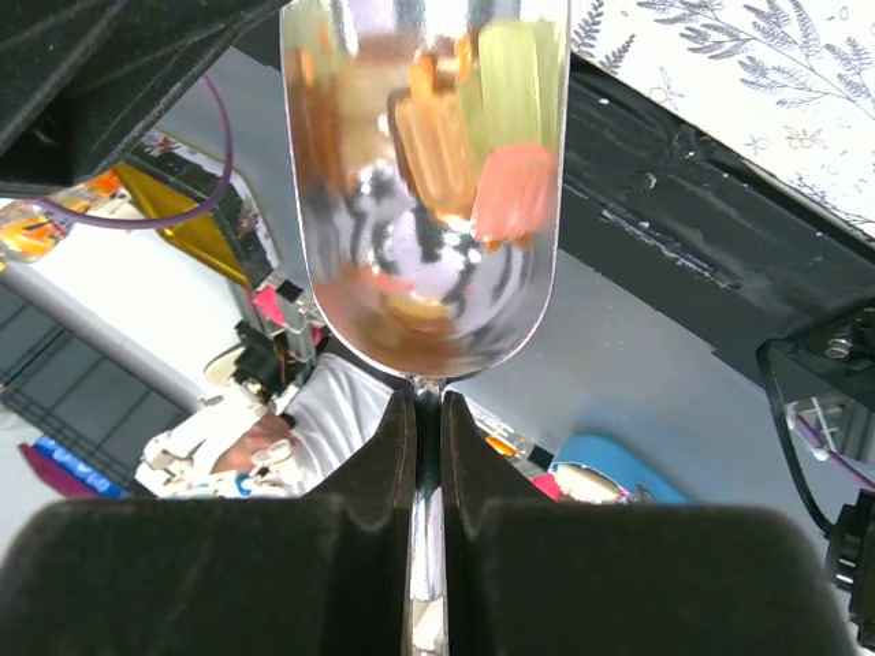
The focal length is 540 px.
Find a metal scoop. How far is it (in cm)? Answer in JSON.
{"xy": [427, 103], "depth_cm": 10.3}
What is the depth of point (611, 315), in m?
0.41
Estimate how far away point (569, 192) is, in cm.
32.8
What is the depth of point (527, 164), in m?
0.11
